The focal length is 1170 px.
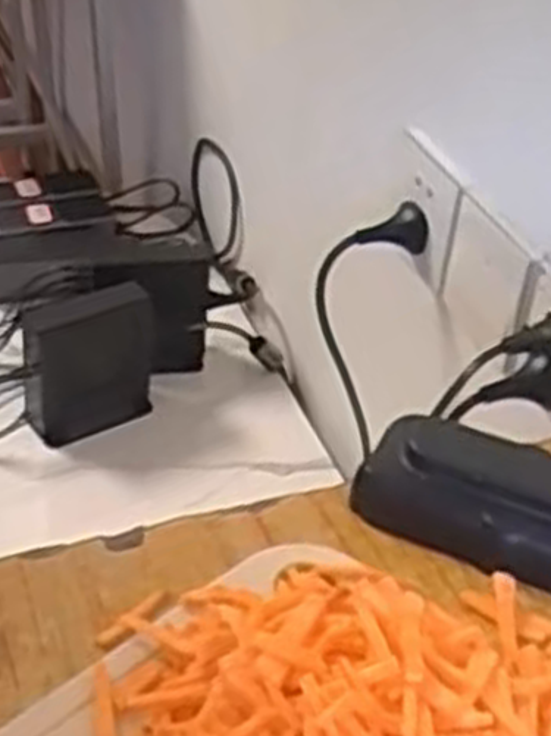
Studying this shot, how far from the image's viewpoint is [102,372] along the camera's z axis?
33.27 inches

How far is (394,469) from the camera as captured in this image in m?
0.39

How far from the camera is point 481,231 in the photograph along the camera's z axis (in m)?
0.65

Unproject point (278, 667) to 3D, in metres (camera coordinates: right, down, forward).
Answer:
(0.001, 0.075, 0.301)

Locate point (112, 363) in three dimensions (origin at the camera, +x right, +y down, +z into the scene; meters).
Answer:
(-0.119, -0.004, 0.845)

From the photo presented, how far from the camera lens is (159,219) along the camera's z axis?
101.5 centimetres

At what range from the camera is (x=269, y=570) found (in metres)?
0.36

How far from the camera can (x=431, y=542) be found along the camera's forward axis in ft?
1.25

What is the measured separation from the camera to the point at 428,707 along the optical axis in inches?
11.46

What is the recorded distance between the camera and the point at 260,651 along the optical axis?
30.3 centimetres

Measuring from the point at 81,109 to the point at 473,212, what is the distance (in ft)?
2.31

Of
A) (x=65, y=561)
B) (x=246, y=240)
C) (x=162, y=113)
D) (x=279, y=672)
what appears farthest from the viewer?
(x=162, y=113)

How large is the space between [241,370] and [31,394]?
17.1 cm

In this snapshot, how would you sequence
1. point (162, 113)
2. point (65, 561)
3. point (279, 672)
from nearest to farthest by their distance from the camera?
point (279, 672) → point (65, 561) → point (162, 113)

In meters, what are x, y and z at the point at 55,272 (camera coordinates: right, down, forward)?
(-0.171, -0.074, 0.896)

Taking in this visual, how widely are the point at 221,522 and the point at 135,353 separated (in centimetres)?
47.3

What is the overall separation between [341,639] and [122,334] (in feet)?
1.80

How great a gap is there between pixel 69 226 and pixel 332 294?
0.994 ft

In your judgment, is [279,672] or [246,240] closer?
[279,672]

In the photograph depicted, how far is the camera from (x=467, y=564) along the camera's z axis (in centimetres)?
37.5

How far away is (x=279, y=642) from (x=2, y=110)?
1089mm

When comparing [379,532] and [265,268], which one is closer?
[379,532]

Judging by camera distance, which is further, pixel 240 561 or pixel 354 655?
pixel 240 561
